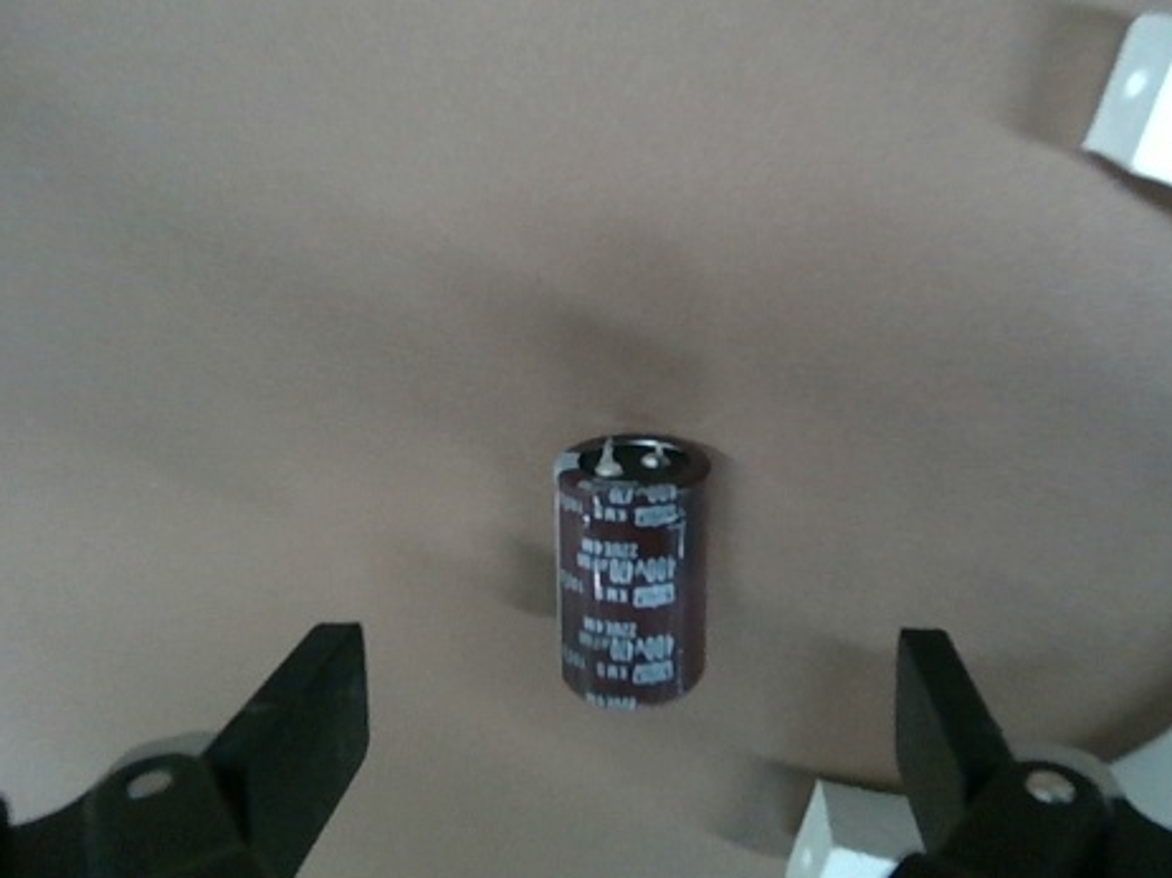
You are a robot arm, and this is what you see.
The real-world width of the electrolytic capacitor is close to 1 inch.
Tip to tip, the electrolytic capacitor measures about 2 inches.
